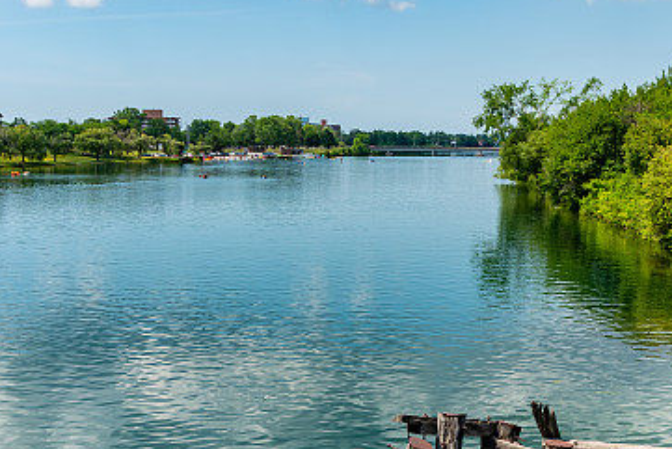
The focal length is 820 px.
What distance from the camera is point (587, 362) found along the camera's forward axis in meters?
30.8

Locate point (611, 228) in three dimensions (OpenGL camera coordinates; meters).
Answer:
(26.82, -0.50, -79.11)

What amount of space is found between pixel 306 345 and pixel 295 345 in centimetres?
45

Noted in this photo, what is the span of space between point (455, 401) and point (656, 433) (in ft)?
19.9

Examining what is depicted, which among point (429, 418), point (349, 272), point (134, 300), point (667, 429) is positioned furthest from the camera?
point (349, 272)

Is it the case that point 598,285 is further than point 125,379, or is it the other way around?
point 598,285

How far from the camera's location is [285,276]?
50890mm

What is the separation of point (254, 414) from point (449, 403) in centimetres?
608

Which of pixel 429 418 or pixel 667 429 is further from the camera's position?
pixel 667 429

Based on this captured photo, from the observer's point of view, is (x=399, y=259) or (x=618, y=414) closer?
(x=618, y=414)

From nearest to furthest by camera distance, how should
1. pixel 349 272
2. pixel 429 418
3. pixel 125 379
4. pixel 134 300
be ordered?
pixel 429 418, pixel 125 379, pixel 134 300, pixel 349 272

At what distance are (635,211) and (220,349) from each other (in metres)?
55.1

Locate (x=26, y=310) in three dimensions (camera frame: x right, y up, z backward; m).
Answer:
(-14.82, -4.23, -39.92)

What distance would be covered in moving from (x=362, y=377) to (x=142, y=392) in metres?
7.42

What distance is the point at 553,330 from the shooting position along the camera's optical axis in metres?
36.3

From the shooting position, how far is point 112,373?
2890 centimetres

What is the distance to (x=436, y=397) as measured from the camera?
2566cm

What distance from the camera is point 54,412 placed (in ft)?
80.5

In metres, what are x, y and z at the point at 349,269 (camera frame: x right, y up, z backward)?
(0.91, -3.07, -54.25)

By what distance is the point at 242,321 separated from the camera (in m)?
37.9

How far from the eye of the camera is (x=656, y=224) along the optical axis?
65964 millimetres

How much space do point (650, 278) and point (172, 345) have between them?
31463 mm

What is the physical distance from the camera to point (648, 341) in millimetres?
34258
